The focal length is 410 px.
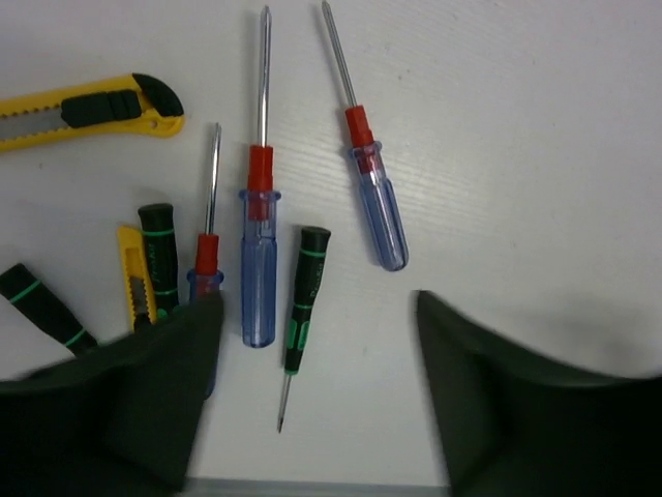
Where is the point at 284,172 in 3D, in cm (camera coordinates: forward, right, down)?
(23.4, -2.8, -4.7)

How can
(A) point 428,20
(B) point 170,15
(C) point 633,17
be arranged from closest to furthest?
(B) point 170,15, (A) point 428,20, (C) point 633,17

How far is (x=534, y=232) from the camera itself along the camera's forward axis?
0.29m

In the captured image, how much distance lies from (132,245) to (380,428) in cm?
21.3

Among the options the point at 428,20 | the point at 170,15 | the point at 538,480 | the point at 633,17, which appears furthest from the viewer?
the point at 633,17

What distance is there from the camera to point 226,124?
0.22 meters

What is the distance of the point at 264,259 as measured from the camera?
23.0cm

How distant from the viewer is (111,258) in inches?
8.74

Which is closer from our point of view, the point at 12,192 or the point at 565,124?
the point at 12,192

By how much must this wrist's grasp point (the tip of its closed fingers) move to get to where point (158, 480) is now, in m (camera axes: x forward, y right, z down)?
(-0.054, -0.036, 0.038)

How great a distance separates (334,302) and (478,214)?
0.11 meters

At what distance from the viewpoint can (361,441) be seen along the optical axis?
0.30m

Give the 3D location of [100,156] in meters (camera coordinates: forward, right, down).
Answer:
(0.208, -0.121, -0.051)

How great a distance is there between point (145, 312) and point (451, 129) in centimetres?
21.5

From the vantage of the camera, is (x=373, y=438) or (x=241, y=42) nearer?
(x=241, y=42)

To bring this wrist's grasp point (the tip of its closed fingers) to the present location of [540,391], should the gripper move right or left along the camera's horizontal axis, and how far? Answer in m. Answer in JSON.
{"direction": "right", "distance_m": 0.036}

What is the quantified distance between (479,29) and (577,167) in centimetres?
12.1

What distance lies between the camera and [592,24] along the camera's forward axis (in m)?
0.26

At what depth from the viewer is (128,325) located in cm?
23.4

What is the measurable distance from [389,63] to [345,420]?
239 mm

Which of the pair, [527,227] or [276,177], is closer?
[276,177]

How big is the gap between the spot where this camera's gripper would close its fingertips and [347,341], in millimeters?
133

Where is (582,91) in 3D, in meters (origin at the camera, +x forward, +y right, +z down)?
(0.270, 0.169, -0.110)

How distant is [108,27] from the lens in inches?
7.68

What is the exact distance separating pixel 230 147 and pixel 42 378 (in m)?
0.17

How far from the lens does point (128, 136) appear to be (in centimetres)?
20.9

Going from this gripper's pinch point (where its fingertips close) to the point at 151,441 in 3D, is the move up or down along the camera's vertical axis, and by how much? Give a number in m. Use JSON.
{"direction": "down", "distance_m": 0.027}
